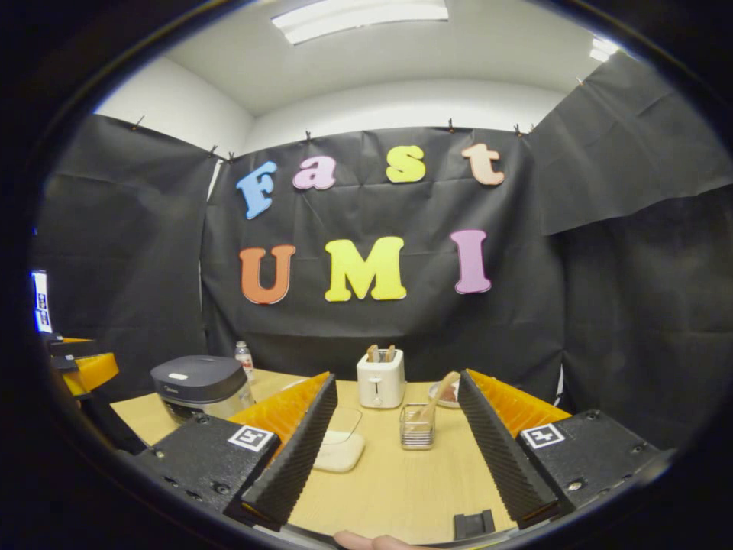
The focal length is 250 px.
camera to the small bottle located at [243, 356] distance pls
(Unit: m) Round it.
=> Roughly 0.78 m.
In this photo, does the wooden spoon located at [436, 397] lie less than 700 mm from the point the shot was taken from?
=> yes
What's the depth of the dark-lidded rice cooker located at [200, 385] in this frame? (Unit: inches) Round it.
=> Roughly 13 in from the viewpoint.
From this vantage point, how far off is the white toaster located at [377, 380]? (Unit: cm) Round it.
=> Around 62 cm.
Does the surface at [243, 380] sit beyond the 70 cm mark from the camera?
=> no
